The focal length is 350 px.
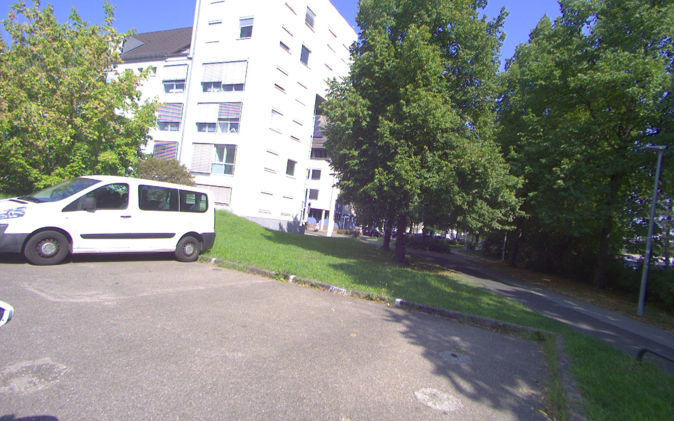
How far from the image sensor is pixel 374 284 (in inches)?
334

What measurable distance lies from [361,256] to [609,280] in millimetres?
11032

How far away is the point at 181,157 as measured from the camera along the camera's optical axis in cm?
2785

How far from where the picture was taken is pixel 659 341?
6793 mm

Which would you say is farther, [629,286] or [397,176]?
[629,286]

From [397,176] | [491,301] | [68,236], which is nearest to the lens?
[68,236]

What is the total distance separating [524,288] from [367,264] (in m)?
5.52

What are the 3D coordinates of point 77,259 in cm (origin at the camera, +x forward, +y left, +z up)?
(771, 581, -84)

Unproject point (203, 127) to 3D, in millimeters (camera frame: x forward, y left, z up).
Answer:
(28779, 11240, 7420)

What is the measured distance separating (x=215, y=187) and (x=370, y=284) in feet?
68.6

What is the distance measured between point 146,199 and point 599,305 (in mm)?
13816

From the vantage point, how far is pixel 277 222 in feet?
92.0

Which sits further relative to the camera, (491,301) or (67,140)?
(67,140)

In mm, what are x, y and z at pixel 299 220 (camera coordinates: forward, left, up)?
(30752, 3411, -31)

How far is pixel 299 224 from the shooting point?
101 ft

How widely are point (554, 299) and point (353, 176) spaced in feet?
26.7

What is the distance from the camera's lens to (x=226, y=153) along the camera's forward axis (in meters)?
26.2

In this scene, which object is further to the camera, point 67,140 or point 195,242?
point 67,140

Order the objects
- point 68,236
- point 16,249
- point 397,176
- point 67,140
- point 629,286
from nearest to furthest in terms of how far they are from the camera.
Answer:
point 16,249, point 68,236, point 397,176, point 629,286, point 67,140

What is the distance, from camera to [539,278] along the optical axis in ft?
54.4

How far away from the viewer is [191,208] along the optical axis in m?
9.39

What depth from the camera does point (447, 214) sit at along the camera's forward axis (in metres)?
11.6

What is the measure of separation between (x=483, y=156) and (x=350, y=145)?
15.6 ft
